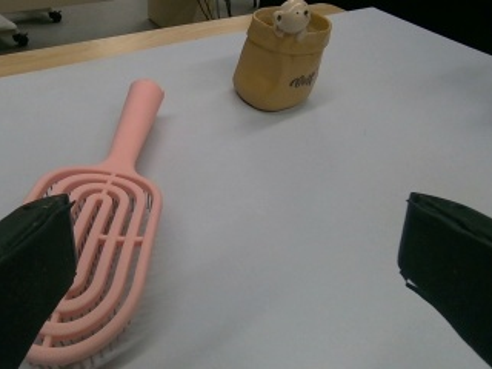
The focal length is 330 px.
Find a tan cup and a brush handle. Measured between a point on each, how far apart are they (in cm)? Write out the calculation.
Tan cup: pixel (277, 68), depth ≈ 30.2 cm
Brush handle: pixel (145, 94), depth ≈ 27.2 cm
Gap in the image plane ≈ 11.9 cm
Depth gap = 30.2 - 27.2 = 3.0 cm
Distance = √(gap in the image plane² + depth gap²) = √(11.9² + 3.0²) = 12.3 cm
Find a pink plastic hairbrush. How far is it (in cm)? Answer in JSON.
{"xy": [116, 197], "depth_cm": 20.1}
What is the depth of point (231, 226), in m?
0.23
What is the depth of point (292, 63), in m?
0.30
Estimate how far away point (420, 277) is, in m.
0.08
